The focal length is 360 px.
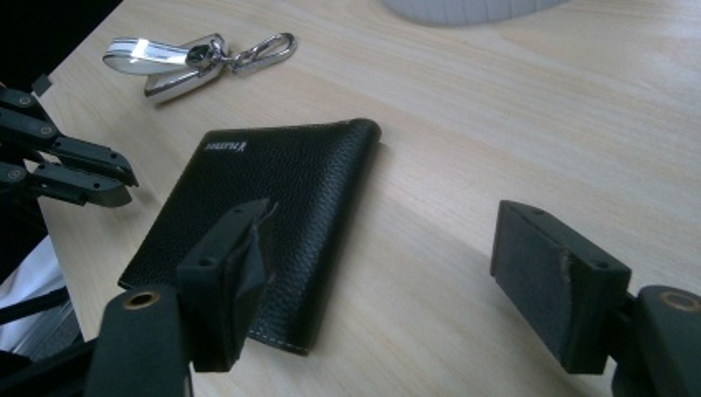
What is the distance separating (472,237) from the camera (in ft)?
0.422

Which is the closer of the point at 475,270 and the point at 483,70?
the point at 475,270

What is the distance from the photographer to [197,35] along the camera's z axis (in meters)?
0.291

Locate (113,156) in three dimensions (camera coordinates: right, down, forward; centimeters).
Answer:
(-13.1, -2.4, 19.8)

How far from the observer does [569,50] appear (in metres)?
0.143

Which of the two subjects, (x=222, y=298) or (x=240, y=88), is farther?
(x=240, y=88)

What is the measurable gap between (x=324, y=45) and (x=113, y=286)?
0.184 metres

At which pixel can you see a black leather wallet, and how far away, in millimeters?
(286, 171), 163 millimeters

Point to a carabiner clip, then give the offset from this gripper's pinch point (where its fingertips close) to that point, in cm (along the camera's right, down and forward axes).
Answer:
[182, 57], offset (-12.4, -10.7, 13.4)

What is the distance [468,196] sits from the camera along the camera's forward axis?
0.445 feet

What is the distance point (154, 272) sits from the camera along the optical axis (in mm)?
171

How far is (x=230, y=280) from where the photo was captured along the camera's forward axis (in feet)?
0.234

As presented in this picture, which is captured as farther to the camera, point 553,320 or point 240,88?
point 240,88

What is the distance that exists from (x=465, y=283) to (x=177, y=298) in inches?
3.63

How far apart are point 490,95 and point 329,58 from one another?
0.095m

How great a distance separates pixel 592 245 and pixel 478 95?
0.098 m

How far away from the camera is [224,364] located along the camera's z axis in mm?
71

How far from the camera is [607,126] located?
125 millimetres

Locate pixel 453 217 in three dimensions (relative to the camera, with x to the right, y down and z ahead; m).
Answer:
(0.039, 0.007, 0.134)
